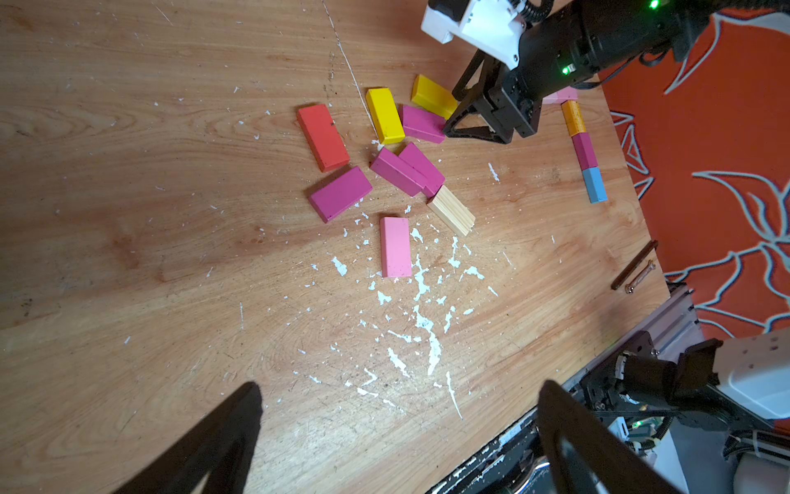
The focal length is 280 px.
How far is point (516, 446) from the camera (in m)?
0.333
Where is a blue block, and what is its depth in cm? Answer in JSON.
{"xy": [593, 180], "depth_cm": 47.2}
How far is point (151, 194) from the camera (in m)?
0.222
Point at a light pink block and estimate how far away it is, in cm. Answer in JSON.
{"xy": [396, 248], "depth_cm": 29.3}
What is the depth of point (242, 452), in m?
0.085
